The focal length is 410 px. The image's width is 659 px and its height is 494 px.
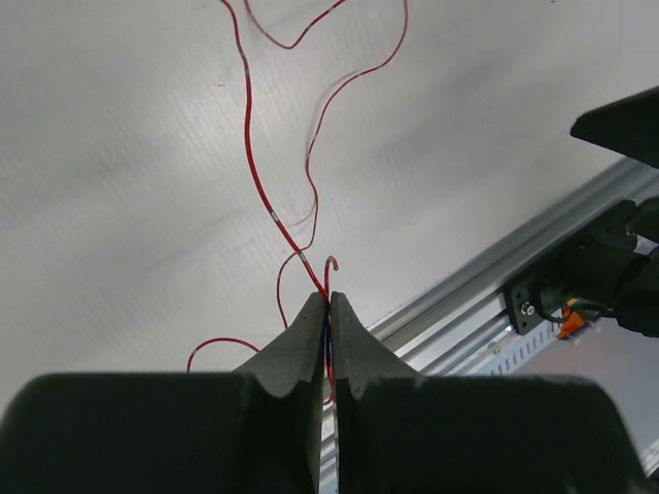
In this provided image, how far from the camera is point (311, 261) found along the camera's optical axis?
0.32 metres

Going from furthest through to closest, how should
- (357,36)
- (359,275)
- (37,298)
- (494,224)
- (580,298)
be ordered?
(580,298) → (494,224) → (359,275) → (357,36) → (37,298)

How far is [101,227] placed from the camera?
0.25 meters

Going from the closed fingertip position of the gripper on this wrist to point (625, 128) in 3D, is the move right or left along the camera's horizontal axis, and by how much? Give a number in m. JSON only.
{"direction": "right", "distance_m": 0.161}

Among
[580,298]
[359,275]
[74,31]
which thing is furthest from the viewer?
[580,298]

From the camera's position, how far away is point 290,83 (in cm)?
27.1

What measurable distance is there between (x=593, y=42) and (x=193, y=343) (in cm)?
44.4

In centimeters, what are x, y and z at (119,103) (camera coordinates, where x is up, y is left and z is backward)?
(8.8, 12.4, -23.4)

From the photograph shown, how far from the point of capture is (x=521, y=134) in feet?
1.22

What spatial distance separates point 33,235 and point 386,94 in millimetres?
251

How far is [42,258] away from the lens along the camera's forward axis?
0.24m

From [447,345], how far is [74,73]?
37.3 centimetres

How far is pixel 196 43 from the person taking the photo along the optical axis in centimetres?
24.1

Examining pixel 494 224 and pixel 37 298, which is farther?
pixel 494 224

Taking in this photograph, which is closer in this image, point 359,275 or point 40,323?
point 40,323

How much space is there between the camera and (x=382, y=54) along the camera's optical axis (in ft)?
0.96

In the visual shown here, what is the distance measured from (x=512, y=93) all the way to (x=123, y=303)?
0.35 metres

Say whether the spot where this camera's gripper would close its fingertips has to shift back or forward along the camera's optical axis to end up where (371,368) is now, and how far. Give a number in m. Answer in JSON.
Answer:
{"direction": "back", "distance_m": 0.071}

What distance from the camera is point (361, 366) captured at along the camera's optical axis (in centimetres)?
7.9

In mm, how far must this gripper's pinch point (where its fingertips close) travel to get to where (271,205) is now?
155

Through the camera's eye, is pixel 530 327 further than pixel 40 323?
Yes

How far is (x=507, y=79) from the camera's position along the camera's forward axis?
34.6cm

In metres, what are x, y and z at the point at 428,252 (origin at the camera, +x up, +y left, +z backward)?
(0.001, -0.087, -0.364)

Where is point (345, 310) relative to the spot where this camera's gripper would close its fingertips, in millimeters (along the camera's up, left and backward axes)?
(0, -6, 29)

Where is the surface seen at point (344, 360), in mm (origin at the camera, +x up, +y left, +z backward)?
(-22, -3, -84)

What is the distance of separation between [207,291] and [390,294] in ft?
0.52

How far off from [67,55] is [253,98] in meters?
0.10
